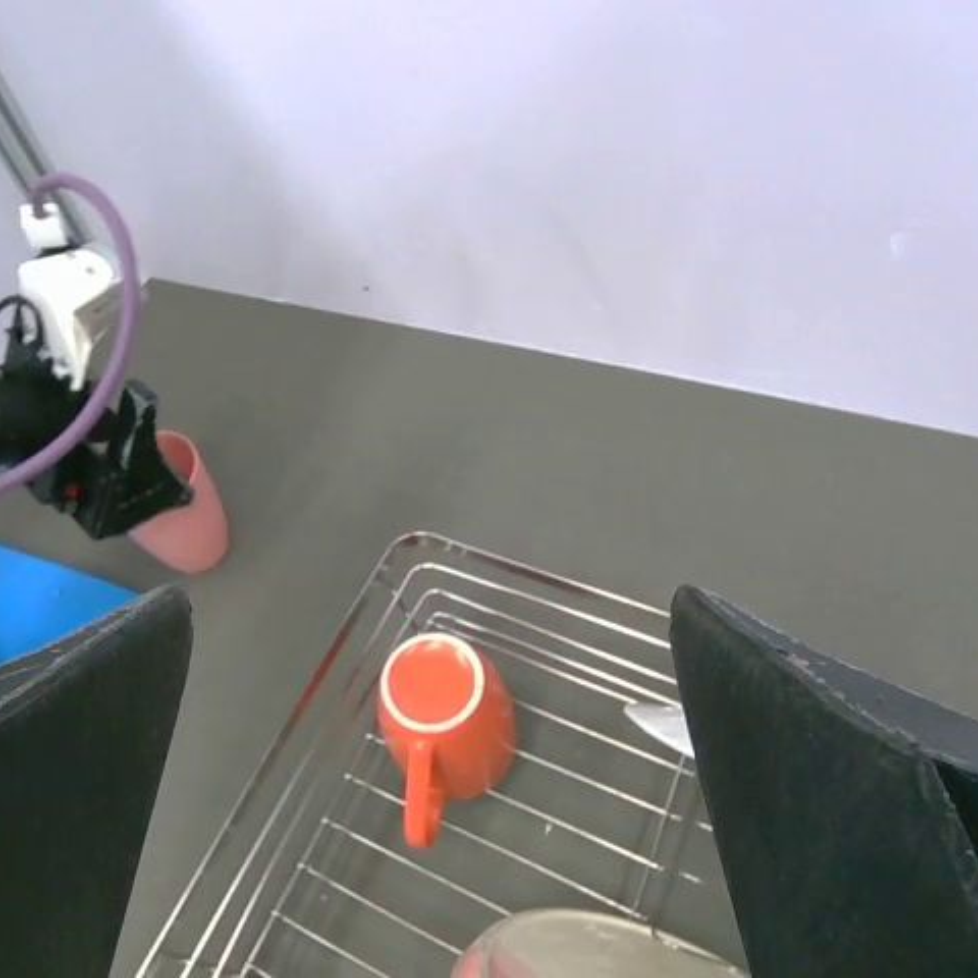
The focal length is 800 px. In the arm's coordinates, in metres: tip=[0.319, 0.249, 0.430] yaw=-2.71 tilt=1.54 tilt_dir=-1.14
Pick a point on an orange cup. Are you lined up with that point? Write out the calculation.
Orange cup: at (443, 697)
Where the gripper would land if it went straight down: (511, 922)
Error right in the picture ≈ -0.030 m
Error up in the picture ≈ 0.106 m
Picture right, in the arm's axes = (cos(yaw), sin(yaw)) = (cos(-2.71), sin(-2.71)) = (-0.908, -0.418)
Picture up, in the arm's axes = (-sin(yaw), cos(yaw)) = (0.418, -0.908)
Move = error right × picture right + error up × picture up = -0.030 × (-0.908, -0.418) + 0.106 × (0.418, -0.908) = (0.072, -0.084) m
New position = tip + move = (0.319, 0.249) + (0.072, -0.084) = (0.391, 0.165) m
Distance to move = √(0.072² + (-0.084)²) = 0.111 m
Lined up (within 0.02 m)? 0.111 ≥ 0.02, so no
